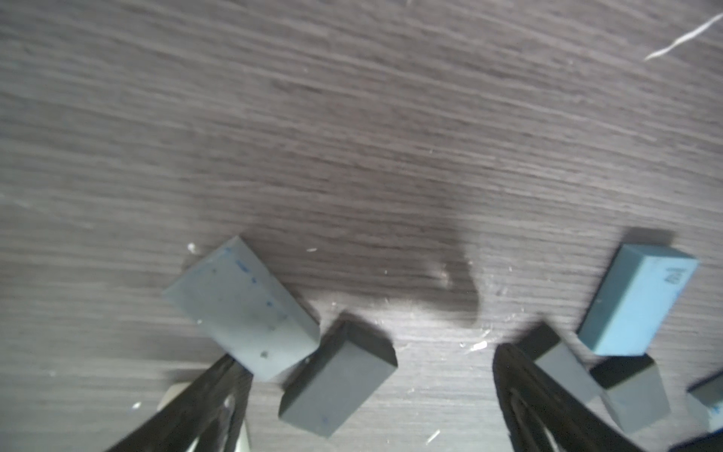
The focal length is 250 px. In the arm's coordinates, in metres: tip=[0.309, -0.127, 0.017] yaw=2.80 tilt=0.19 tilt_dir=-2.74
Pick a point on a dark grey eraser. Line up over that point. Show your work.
Dark grey eraser: pixel (337, 379)
Going straight down, the gripper lands at: (368, 360)
Error right in the image ~ -0.012 m
Error up in the image ~ -0.003 m
Image right, in the arm's axes = (cos(yaw), sin(yaw)) = (cos(2.80), sin(2.80)) = (-0.942, 0.335)
Image up, in the arm's axes = (-sin(yaw), cos(yaw)) = (-0.335, -0.942)
Move = error right * image right + error up * image up = -0.012 * (-0.942, 0.335) + (-0.003) * (-0.335, -0.942) = (0.012, -0.001) m
New position = tip + move = (0.309, -0.127) + (0.012, -0.001) = (0.321, -0.128) m
Length of the move = sqrt(0.012**2 + (-0.001)**2) = 0.012 m
Lined up already (within 0.02 m)? 0.012 < 0.02, so yes
